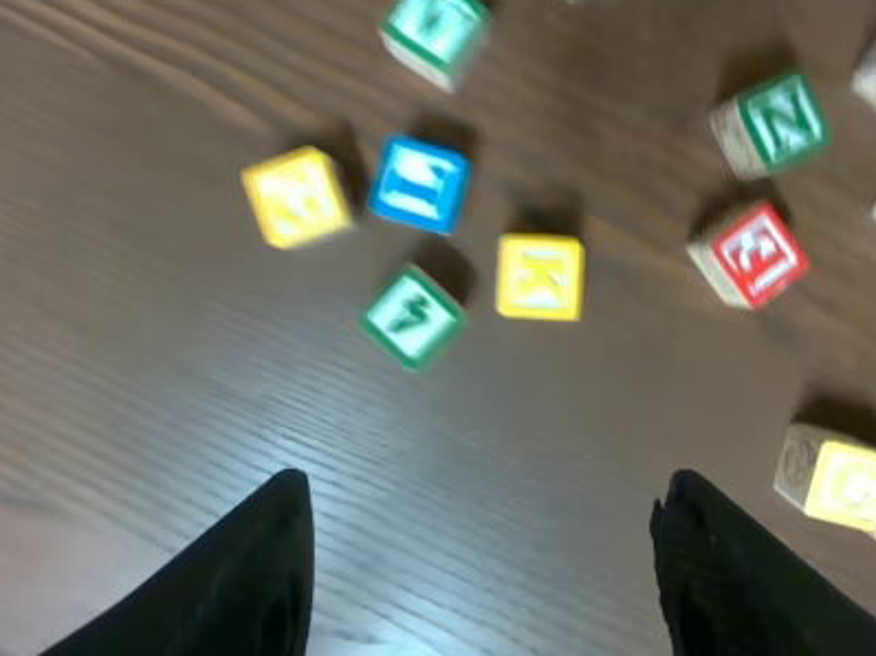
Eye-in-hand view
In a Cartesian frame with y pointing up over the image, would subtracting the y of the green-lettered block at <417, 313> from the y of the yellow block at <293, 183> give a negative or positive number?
Positive.
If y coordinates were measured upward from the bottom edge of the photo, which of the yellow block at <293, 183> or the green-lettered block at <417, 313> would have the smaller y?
The green-lettered block.
